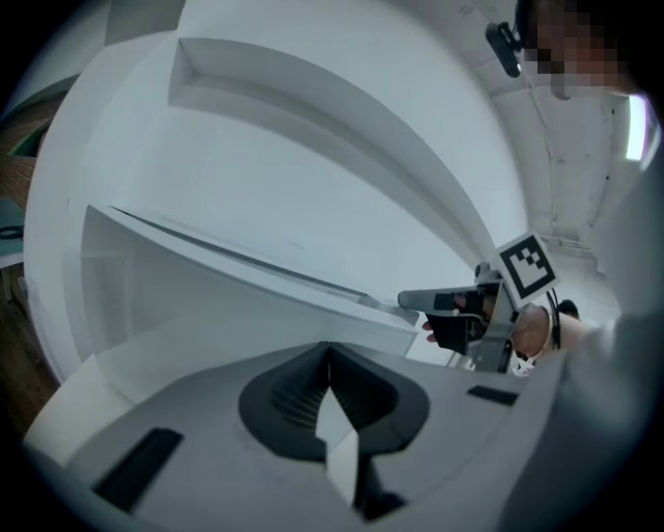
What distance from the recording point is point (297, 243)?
17.64 inches

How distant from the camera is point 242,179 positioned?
14.07 inches

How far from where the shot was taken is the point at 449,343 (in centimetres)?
16.9

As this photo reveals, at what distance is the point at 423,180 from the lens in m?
0.548

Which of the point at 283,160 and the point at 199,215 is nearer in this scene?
the point at 199,215

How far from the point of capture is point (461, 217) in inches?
26.12

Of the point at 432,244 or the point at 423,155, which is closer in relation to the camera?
the point at 423,155

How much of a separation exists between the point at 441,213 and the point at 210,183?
3.074 ft

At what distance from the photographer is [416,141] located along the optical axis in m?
0.376

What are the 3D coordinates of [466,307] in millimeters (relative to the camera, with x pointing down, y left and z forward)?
(45, -148, 138)

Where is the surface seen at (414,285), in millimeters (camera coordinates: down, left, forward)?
(89, -387, 675)

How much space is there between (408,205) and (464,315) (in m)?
0.559

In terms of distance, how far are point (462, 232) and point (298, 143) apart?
96.4 centimetres

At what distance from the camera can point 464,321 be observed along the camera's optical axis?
151 millimetres

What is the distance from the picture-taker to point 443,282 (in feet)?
2.555

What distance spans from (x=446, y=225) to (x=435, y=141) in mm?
472

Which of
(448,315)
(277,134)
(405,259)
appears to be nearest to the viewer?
(448,315)

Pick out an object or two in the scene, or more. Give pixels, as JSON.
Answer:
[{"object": "door", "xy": [250, 275]}]
